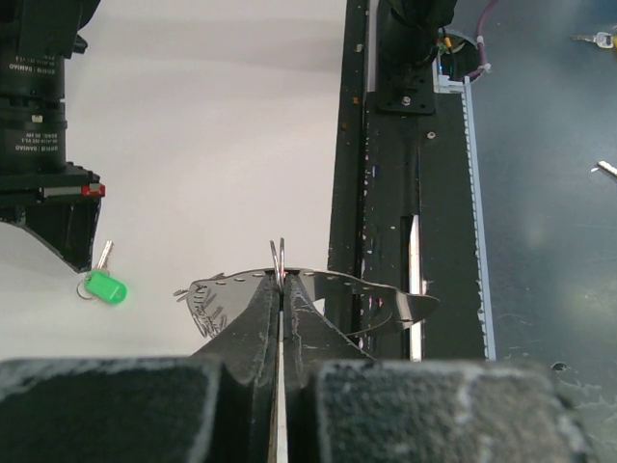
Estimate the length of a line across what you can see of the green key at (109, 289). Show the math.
Real size ~ 4.6 cm
Edge pixels: (87, 277), (125, 298)
Size in the image = sqrt((125 - 87)**2 + (298 - 277)**2) = 43 px
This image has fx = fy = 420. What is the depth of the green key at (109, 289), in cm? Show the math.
Depth = focal length * real size / size in the image = 420 * 4.6 / 43 = 44.9 cm
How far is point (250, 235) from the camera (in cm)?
44.5
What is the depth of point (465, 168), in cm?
47.0
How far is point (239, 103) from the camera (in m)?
0.518
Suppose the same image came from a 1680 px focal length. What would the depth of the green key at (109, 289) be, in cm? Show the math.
Depth = focal length * real size / size in the image = 1680 * 4.6 / 43 = 179.7 cm
